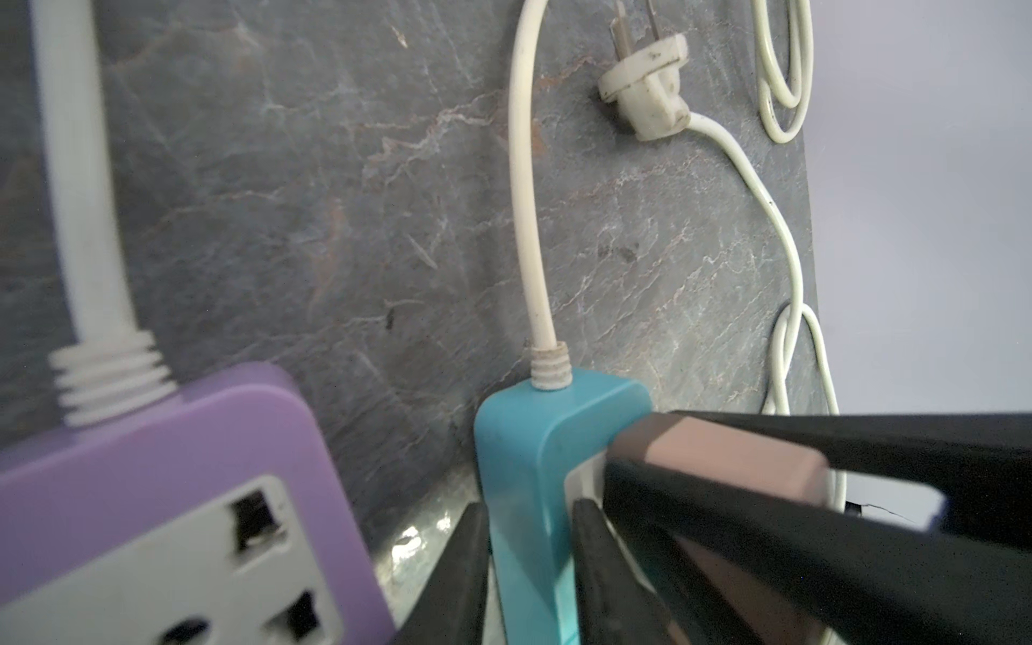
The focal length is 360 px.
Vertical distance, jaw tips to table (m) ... 0.026
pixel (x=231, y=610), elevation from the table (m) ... 0.030
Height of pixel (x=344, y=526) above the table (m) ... 0.030
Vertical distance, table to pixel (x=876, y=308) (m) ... 0.030
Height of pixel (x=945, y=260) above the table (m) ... 0.072
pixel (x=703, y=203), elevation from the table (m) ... 0.000
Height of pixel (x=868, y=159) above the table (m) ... 0.031
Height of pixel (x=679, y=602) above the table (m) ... 0.059
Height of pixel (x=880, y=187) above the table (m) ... 0.037
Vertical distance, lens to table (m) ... 0.103
